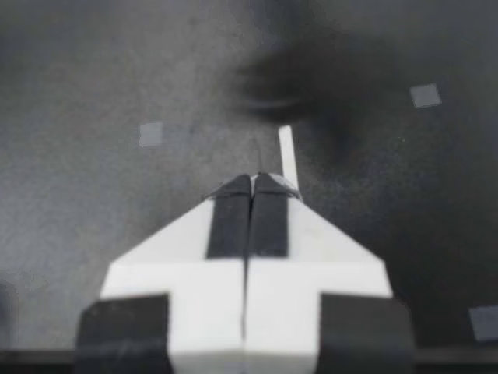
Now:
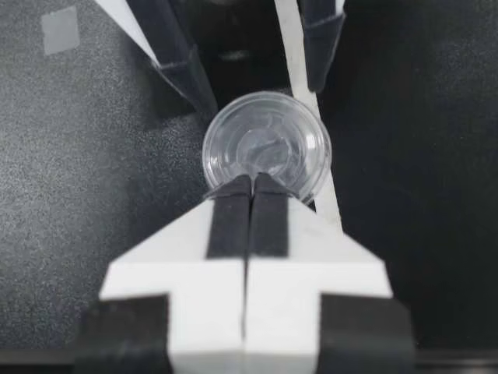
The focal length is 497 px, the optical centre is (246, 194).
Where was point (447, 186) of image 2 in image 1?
[365, 241]
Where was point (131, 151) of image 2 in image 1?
[184, 205]
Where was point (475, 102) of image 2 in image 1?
[384, 198]
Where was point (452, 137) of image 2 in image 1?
[370, 215]
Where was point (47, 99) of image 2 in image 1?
[136, 170]
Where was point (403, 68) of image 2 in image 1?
[346, 176]
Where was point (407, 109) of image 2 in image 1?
[346, 198]
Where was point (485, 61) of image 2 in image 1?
[391, 177]
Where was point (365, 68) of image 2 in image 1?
[325, 174]
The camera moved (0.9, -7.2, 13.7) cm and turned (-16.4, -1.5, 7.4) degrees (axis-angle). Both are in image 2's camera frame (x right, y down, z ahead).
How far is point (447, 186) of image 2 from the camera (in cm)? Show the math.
Match in image 1: (365, 241)
Lens distortion: small
With the camera's turn undone = (365, 241) rotated by (16.4, 1.5, -7.4) degrees = (377, 80)
Disparity in y = 80 - 186 = -106 px
Pixels from centre = 80 - 194 = -114 px
Depth = (focal length * move down - pixels from centre * move ahead) / disparity = (497 * (-7.2) - (-114) * 13.7) / (-106) = (-3578.4 - (-1561.8)) / (-106) = -2016.6 / (-106) = 19.0 cm
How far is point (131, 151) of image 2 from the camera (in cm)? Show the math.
Match in image 1: (184, 205)
Lens distortion: small
With the camera's turn undone = (184, 205) rotated by (16.4, 1.5, -7.4) degrees = (188, 68)
Disparity in y = 68 - 151 = -83 px
Pixels from centre = 68 - 194 = -126 px
Depth = (focal length * move down - pixels from centre * move ahead) / disparity = (497 * (-7.2) - (-126) * 13.7) / (-83) = (-3578.4 - (-1726.2)) / (-83) = -1852.2 / (-83) = 22.3 cm
